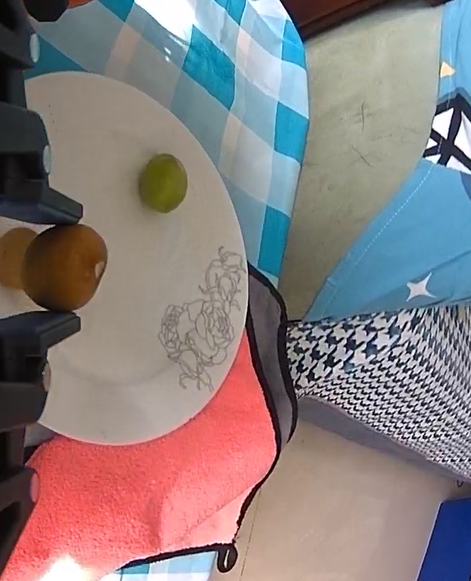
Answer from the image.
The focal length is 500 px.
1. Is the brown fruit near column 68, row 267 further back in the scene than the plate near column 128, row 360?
no
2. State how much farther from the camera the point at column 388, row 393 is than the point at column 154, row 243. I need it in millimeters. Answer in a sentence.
Relative to the camera, the point at column 388, row 393 is deeper than the point at column 154, row 243 by 335 mm.
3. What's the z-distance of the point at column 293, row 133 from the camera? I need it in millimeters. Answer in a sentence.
The point at column 293, row 133 has a depth from the camera of 446 mm.
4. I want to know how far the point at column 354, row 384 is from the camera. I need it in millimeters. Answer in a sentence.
The point at column 354, row 384 lies at roughly 557 mm from the camera.
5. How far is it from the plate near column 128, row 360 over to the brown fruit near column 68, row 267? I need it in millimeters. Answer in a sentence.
Going straight from the plate near column 128, row 360 to the brown fruit near column 68, row 267 covers 146 mm.
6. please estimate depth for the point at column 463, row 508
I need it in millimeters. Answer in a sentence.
In camera coordinates, the point at column 463, row 508 has a depth of 1470 mm.
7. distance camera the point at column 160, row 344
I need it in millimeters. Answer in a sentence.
Measured from the camera, the point at column 160, row 344 is 288 mm away.
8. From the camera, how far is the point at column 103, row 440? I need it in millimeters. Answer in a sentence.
The z-distance from the camera to the point at column 103, row 440 is 236 mm.
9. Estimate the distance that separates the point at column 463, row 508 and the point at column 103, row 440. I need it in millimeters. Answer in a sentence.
The distance of the point at column 463, row 508 from the point at column 103, row 440 is about 1630 mm.
